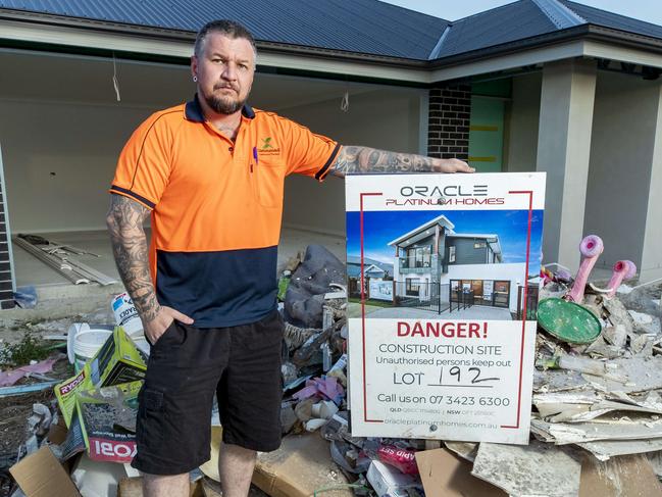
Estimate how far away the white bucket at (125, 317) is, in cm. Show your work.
Edge pixels: (115, 295), (135, 338)
Physical size ≈ 35.7 cm
Size in the image = sqrt((135 - 115)^2 + (338 - 295)^2) = 47 px
Focal length ≈ 520 px
Distance = focal length * physical size / size in the image = 520 * 35.7 / 47 = 395.0 cm
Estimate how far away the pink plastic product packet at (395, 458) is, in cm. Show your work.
Edge pixels: (377, 454), (416, 464)
Physical size ≈ 19.1 cm
Size in the image = sqrt((416 - 377)^2 + (464 - 454)^2) = 40 px
Distance = focal length * physical size / size in the image = 520 * 19.1 / 40 = 248.3 cm
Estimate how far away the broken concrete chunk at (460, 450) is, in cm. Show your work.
Edge pixels: (442, 443), (478, 446)
Physical size ≈ 15.5 cm
Size in the image = sqrt((478 - 442)^2 + (446 - 443)^2) = 36 px
Distance = focal length * physical size / size in the image = 520 * 15.5 / 36 = 223.9 cm
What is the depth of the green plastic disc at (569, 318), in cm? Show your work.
Edge pixels: (537, 311), (601, 333)
Physical size ≈ 42.1 cm
Size in the image = sqrt((601 - 537)^2 + (333 - 311)^2) = 68 px
Distance = focal length * physical size / size in the image = 520 * 42.1 / 68 = 321.9 cm
